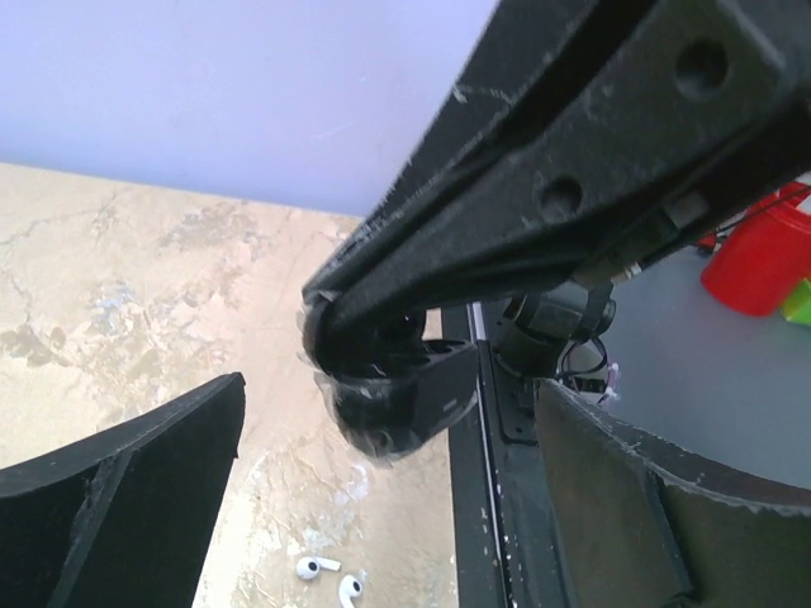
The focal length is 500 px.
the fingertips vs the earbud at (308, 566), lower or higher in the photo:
Higher
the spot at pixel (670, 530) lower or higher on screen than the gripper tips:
Lower
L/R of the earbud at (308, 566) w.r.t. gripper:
Left
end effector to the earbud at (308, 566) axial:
1.5 centimetres
